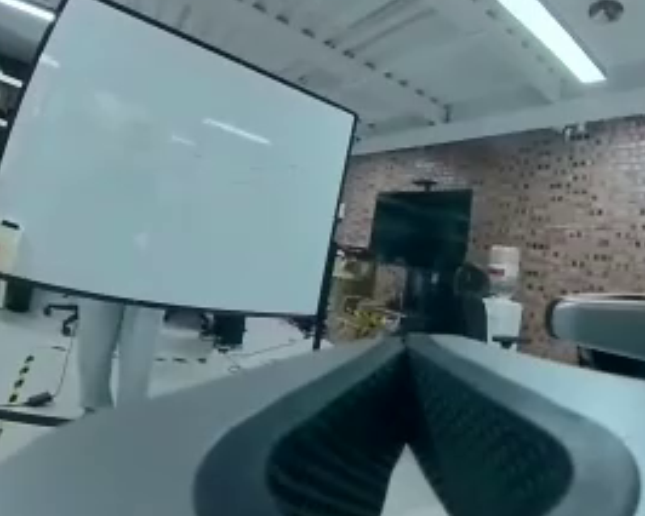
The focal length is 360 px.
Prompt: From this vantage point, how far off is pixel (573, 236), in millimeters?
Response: 3557mm from the camera.

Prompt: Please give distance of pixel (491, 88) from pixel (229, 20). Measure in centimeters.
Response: I get 376.3cm.

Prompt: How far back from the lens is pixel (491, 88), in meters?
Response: It's 4.439m away.

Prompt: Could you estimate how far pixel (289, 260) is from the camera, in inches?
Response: Roughly 79.0in from the viewpoint.

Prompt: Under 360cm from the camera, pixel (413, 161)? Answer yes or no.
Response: No

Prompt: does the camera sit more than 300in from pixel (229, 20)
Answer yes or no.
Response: No

